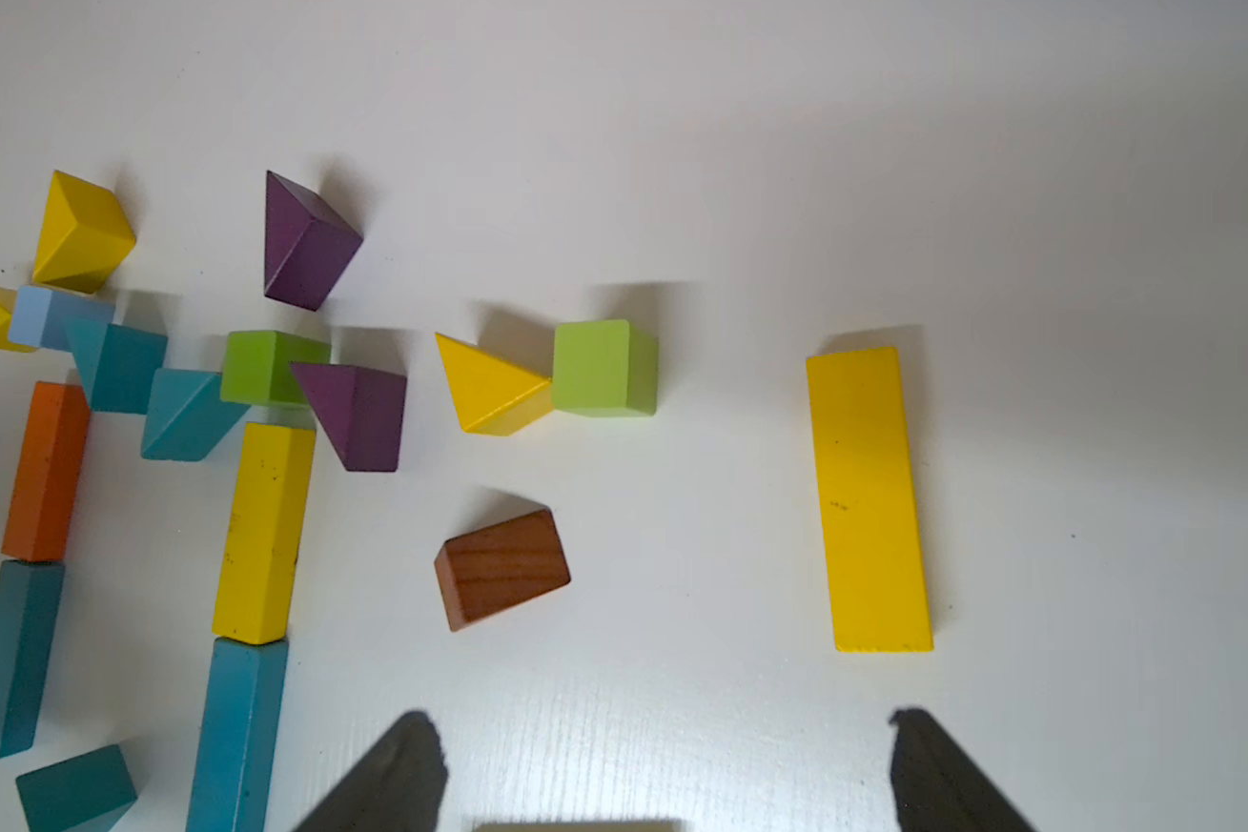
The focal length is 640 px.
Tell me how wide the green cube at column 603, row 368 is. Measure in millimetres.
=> Around 38 millimetres across.
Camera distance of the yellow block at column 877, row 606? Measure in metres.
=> 0.204 metres or so.
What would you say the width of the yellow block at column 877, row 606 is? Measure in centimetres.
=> I'd put it at 2.9 centimetres.
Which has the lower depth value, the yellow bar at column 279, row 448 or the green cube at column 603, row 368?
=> I'd say the green cube.
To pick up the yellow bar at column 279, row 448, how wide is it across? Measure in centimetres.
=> I'd estimate 3.3 centimetres.
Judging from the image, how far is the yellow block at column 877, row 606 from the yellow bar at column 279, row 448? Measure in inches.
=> Straight line: 10.3 inches.
